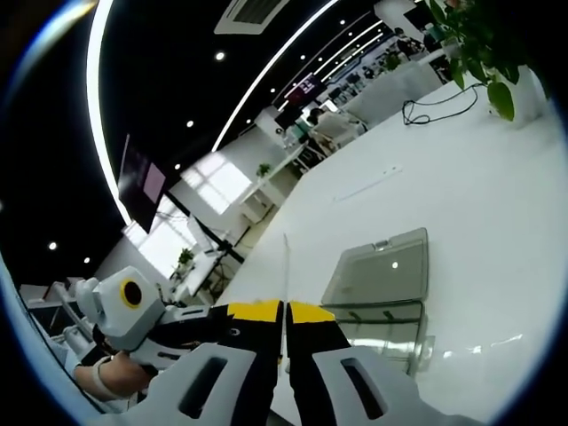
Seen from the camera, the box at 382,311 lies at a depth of 19 centimeters.
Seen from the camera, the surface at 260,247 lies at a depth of 84 centimeters.
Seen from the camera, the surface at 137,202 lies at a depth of 86 centimeters.
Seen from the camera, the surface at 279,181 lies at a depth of 399 centimeters.
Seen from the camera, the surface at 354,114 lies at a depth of 157 centimeters.
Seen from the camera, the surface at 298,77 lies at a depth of 435 centimeters.
